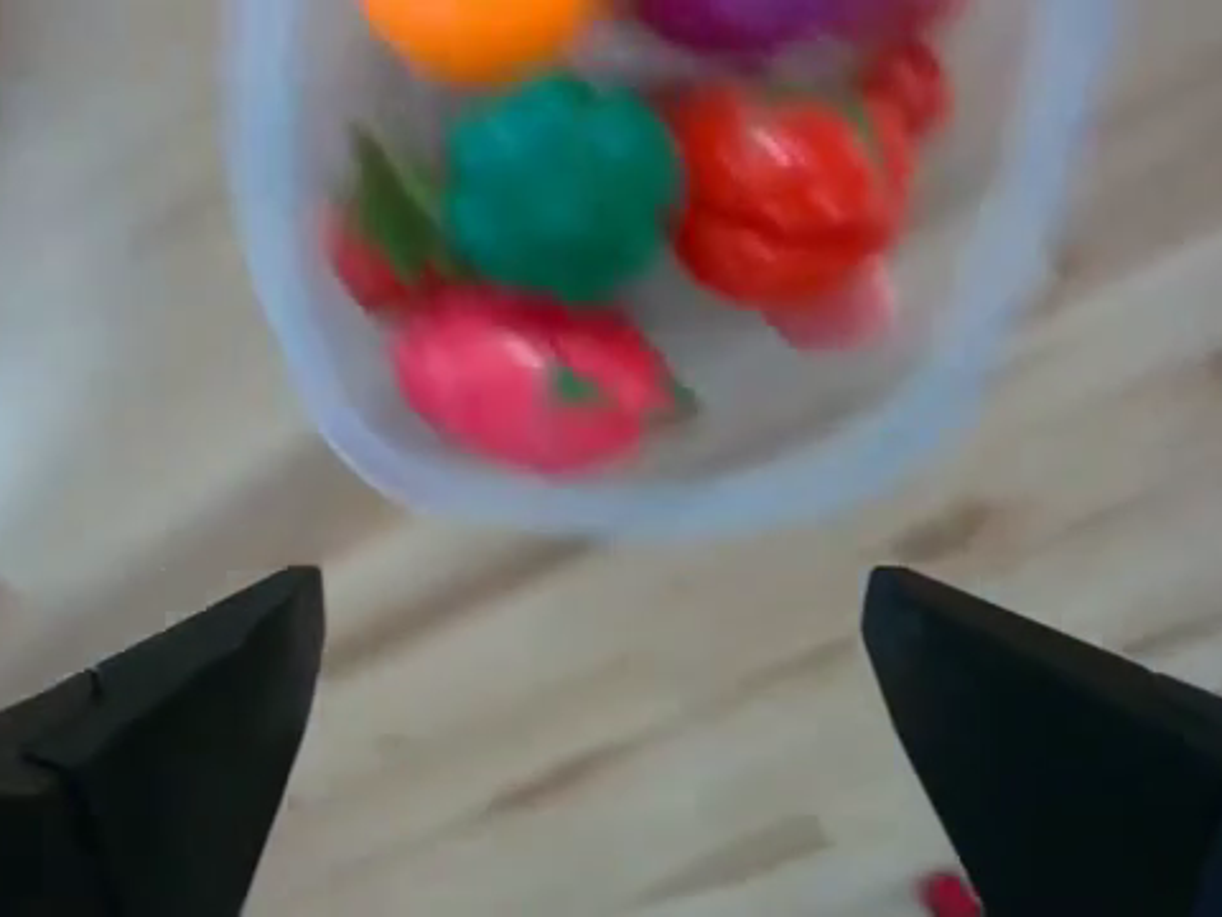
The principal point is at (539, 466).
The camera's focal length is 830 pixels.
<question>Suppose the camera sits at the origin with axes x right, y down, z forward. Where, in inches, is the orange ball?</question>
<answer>(-0.4, -3.1, 5.9)</answer>
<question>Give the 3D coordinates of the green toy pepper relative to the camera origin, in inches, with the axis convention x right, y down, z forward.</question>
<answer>(0.2, -2.3, 6.1)</answer>
